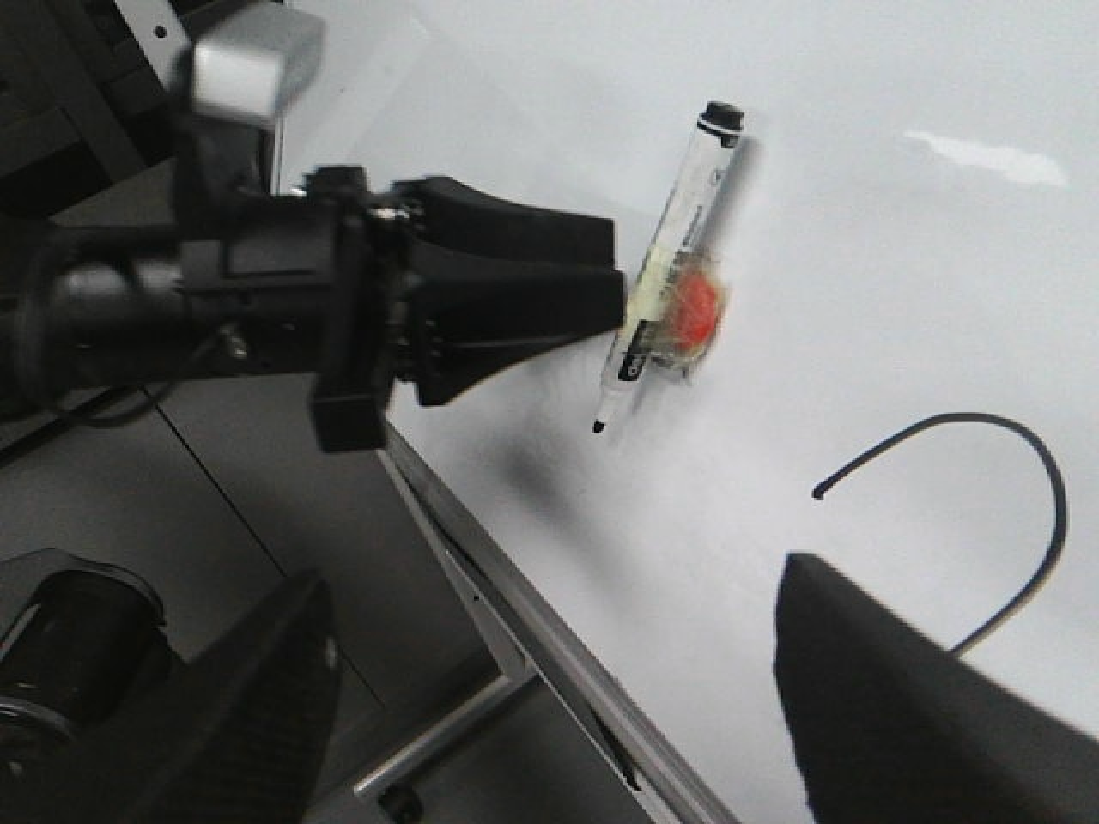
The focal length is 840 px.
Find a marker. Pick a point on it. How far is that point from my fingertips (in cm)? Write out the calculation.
Where the fingertips would meet: pixel (561, 622), depth: about 11.7 cm
Marker: pixel (715, 136), depth: about 27.8 cm
Ahead = object depth - fingertip depth = 27.8 - 11.7 = 16.1 cm
Right of the fingertips: about 5.2 cm
Down from the fingertips: about -11.7 cm
Total distance = sqrt(ahead^2 + right^2 + down^2) = sqrt(16.1^2 + 5.2^2 + (-11.7)^2) = 20.6 cm
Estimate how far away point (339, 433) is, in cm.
25.4
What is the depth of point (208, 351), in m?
0.285
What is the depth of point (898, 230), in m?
0.251
